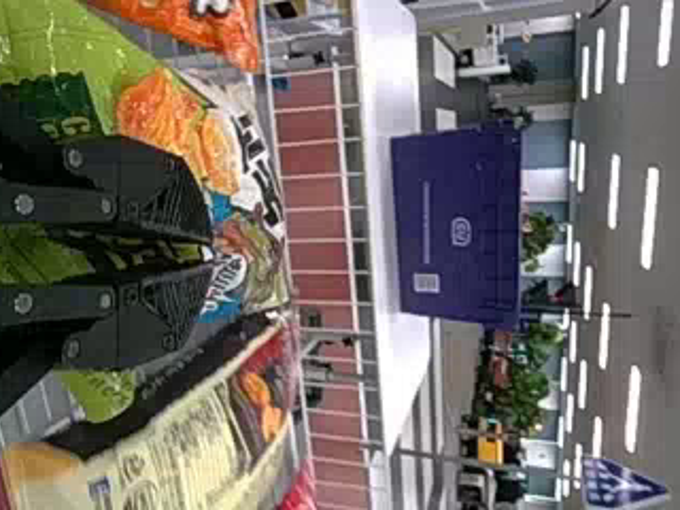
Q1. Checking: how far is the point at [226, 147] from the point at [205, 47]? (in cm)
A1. 7.1 centimetres

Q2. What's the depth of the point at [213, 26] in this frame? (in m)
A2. 0.286 metres

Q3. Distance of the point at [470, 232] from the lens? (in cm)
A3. 117.3 centimetres

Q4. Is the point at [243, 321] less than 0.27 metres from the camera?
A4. nope

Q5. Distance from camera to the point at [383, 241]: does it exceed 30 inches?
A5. yep

